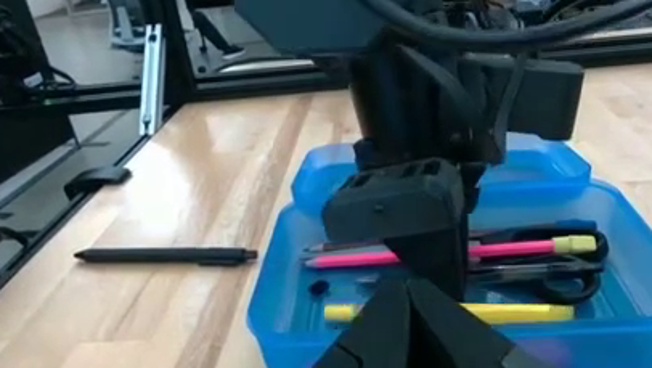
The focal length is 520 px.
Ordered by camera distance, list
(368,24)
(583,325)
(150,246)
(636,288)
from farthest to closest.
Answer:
(150,246), (636,288), (583,325), (368,24)

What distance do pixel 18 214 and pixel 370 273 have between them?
7.716 feet

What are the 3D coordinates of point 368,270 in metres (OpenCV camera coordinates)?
(0.027, 0.055, 0.328)

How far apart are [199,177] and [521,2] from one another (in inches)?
73.79

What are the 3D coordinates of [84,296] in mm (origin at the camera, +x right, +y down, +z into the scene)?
(-164, 77, 358)

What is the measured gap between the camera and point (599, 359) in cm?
22.8

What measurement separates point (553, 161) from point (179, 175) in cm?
34.3

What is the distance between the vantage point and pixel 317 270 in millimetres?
336

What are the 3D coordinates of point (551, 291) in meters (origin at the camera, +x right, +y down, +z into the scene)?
(0.125, 0.059, 0.278)

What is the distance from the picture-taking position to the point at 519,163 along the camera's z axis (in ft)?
1.43

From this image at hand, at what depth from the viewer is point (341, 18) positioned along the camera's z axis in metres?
0.17

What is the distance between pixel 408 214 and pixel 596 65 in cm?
57.2

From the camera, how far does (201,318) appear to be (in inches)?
12.62

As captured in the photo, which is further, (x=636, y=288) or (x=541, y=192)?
(x=541, y=192)

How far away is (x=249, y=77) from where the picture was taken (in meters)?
0.73

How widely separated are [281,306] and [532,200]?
0.591 feet

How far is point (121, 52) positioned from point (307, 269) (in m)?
3.73

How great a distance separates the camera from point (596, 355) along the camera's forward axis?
227 millimetres

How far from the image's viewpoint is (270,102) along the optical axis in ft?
2.27

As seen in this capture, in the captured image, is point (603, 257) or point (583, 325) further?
point (603, 257)

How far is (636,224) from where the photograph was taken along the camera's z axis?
11.22 inches

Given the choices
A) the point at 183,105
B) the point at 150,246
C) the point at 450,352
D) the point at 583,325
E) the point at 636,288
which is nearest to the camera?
the point at 450,352

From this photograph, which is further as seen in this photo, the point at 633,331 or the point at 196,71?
the point at 196,71
